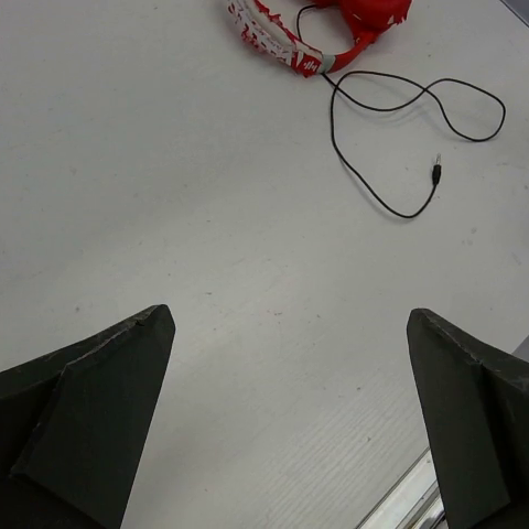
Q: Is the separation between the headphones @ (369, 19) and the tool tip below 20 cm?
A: no
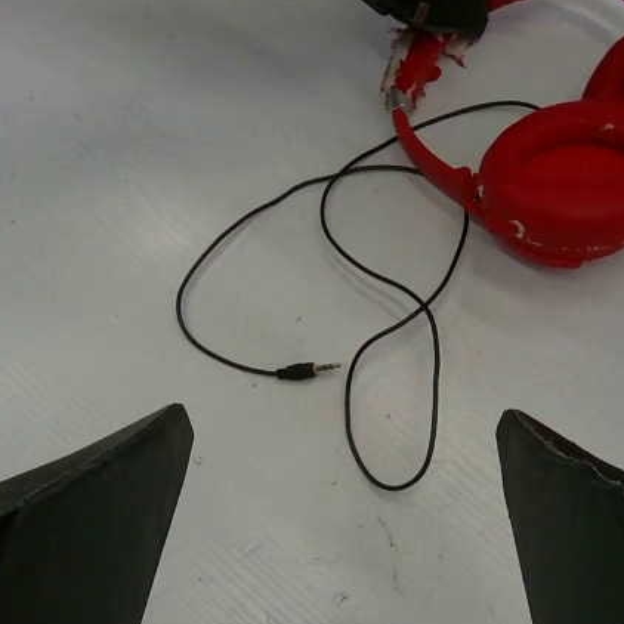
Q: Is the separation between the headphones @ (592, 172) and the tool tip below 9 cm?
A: no
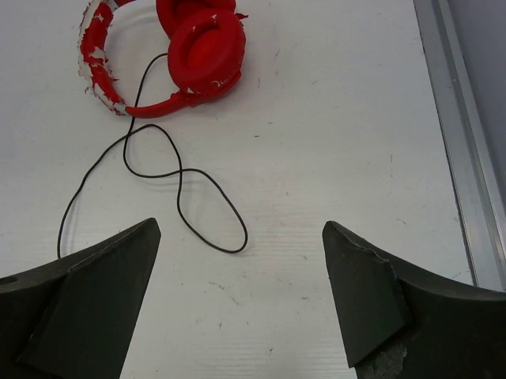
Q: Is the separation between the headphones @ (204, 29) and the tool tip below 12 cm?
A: no
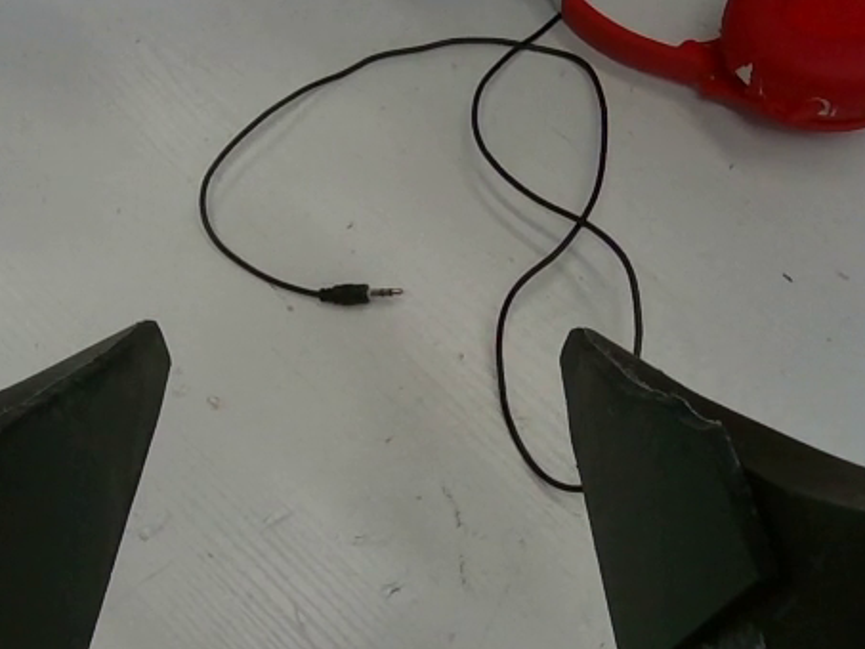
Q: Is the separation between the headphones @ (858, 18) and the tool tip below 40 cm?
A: yes
